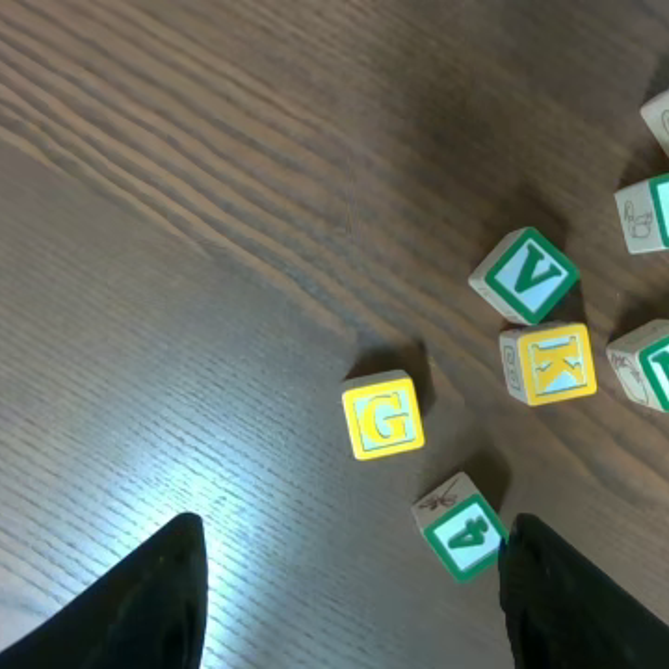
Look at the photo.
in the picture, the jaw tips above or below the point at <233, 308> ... Below
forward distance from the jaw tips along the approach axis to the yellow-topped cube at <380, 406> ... 0.142 m
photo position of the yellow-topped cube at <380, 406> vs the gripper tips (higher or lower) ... Higher
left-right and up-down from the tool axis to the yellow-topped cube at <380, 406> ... Right 0.013 m, down 0.064 m
